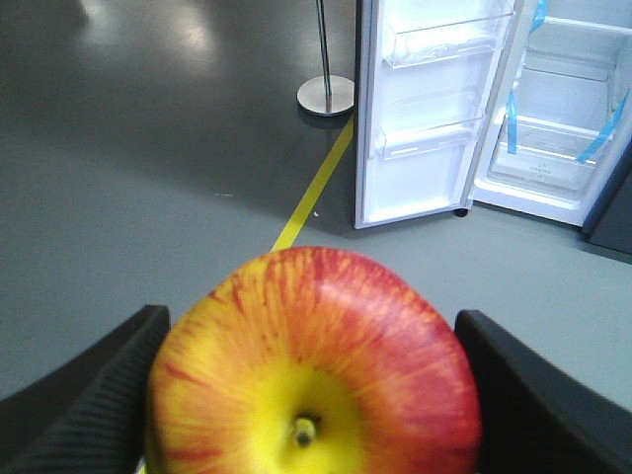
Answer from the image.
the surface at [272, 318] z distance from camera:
95 mm
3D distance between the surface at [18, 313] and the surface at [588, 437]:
1710 mm
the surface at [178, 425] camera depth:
88 mm
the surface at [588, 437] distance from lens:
69 mm
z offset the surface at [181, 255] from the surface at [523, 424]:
1518 mm
